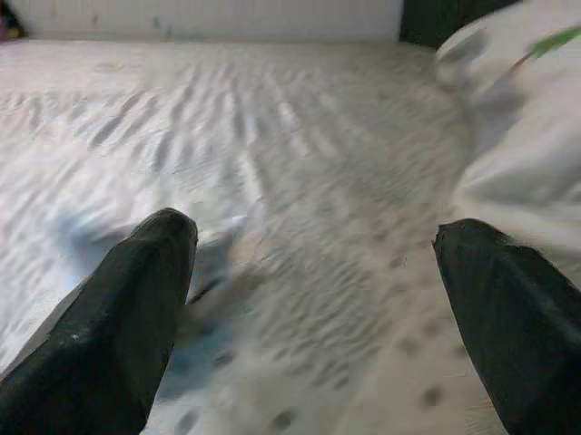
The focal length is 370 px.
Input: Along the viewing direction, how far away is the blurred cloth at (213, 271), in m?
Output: Roughly 0.190 metres from the viewpoint.
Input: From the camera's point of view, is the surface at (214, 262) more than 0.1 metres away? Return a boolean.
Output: true
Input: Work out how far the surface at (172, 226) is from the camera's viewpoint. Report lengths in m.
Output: The depth is 0.090 metres.
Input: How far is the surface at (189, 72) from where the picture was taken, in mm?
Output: Somewhere near 719 millimetres.
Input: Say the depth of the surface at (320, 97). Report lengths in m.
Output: About 0.563 metres from the camera.
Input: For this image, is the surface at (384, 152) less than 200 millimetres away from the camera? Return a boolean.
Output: false
